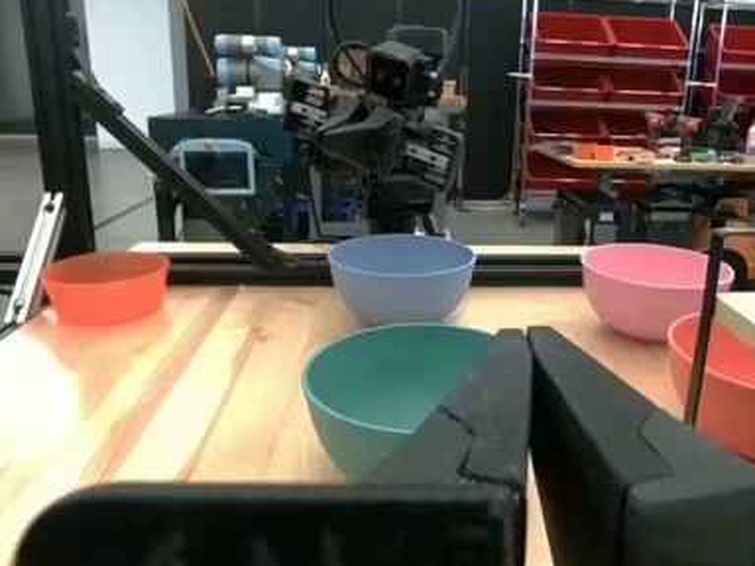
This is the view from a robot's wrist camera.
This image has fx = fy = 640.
If we drive the gripper forward 100 millimeters, do the fingertips stop short of the point where they'd be even with the teal bowl at column 380, row 376? Answer in JSON. -> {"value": true}
Do your fingertips sit left of the teal bowl at column 380, row 376? Answer in JSON. -> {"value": false}
If the gripper has to get away from the teal bowl at column 380, row 376, which way should it move vertically in the image, down or up? Answer in JSON. -> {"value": "up"}
